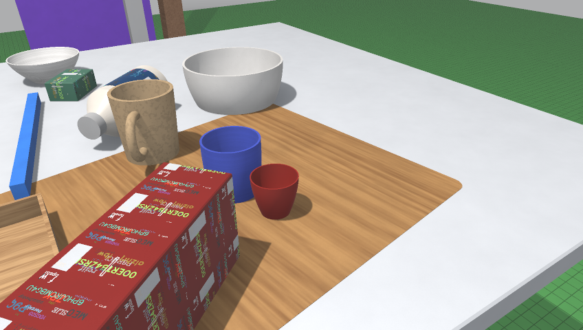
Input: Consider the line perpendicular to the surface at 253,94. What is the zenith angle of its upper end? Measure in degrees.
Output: 79 deg
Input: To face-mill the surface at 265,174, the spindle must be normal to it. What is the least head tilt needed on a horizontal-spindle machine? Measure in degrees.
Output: 8 deg
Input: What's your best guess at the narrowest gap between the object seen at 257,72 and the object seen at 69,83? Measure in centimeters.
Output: 17.6 centimetres
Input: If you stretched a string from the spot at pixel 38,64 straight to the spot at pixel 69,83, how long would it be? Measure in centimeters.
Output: 18.2 centimetres
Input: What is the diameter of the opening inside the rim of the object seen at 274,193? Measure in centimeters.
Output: 4.3 centimetres
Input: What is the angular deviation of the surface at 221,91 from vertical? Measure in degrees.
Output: 8 deg
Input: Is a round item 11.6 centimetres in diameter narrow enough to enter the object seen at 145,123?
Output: no
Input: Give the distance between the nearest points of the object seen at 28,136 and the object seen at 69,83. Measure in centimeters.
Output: 1.2 centimetres
